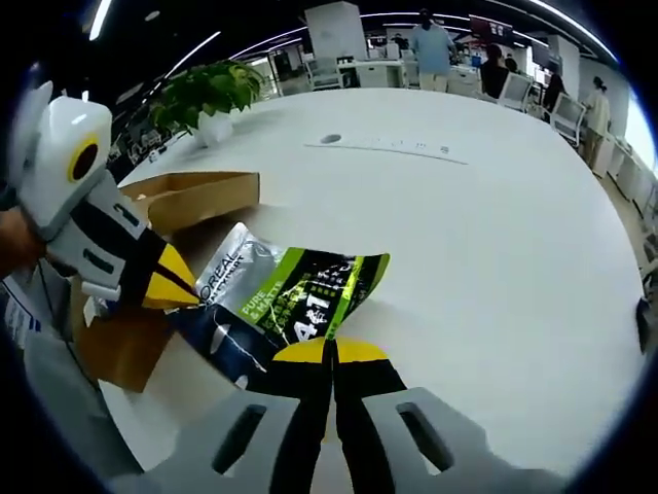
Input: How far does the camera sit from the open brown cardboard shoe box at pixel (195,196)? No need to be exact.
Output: 0.17 m.
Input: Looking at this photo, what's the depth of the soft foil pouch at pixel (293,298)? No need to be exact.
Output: Its depth is about 0.15 m.
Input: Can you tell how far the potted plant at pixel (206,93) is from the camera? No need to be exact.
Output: Roughly 0.43 m.
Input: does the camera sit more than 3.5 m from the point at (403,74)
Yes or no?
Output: No.
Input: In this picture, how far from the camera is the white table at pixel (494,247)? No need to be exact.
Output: Roughly 0.17 m from the viewpoint.
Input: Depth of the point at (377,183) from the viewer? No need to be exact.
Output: 0.26 m or so.
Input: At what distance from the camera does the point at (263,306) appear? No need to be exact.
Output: Roughly 0.15 m.
